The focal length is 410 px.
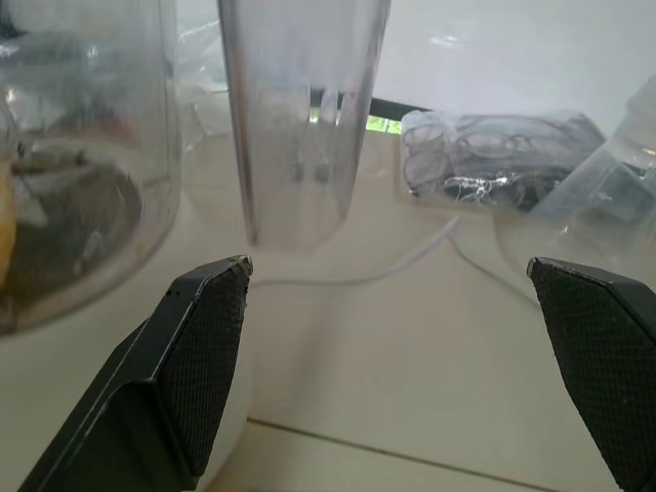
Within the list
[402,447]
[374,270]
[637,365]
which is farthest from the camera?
[374,270]

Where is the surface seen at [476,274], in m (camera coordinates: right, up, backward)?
(0.130, -0.025, -0.344)

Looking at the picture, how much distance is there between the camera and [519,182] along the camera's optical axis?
15.91 inches

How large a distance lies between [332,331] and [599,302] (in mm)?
220

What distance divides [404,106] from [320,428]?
516 mm

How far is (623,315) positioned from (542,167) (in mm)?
386

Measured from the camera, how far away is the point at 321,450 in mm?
222

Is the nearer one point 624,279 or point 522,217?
point 624,279

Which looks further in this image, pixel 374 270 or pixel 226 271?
pixel 374 270

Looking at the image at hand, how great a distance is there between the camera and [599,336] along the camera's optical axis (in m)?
0.074

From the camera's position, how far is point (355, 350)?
274mm

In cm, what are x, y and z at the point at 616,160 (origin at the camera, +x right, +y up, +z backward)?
(23.1, 6.7, -31.5)

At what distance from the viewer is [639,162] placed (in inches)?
12.13

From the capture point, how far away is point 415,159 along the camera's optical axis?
434 mm

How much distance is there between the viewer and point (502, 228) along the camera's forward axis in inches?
15.44

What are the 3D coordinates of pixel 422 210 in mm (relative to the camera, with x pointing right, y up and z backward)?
(98, 34, -401)

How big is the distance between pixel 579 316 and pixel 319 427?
18.3 centimetres

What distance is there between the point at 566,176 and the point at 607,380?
387mm

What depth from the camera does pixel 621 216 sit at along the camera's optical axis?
13.32 inches

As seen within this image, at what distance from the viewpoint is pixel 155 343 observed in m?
0.062

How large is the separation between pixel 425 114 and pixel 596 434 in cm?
46.3

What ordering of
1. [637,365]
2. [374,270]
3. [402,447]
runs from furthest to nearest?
1. [374,270]
2. [402,447]
3. [637,365]

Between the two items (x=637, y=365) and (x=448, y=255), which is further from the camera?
(x=448, y=255)
